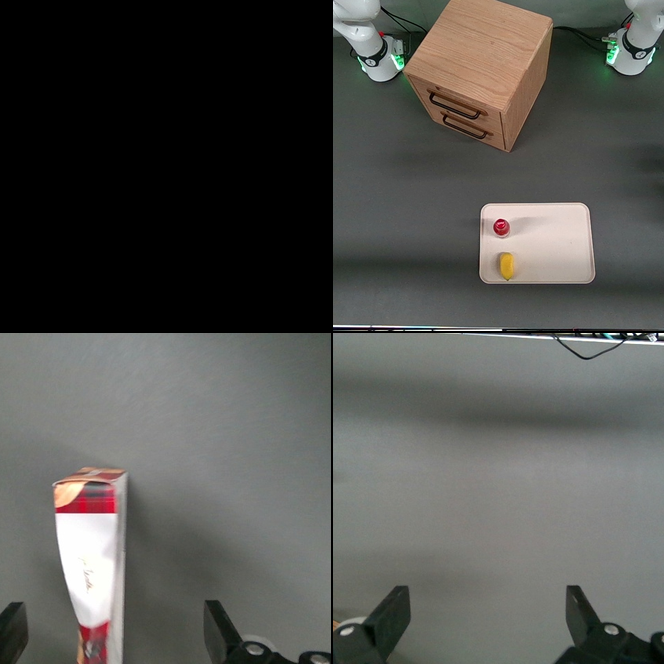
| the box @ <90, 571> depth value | 19.1 cm |
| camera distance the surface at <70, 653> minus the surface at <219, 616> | 17.0 cm |
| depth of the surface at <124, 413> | 26.2 cm |
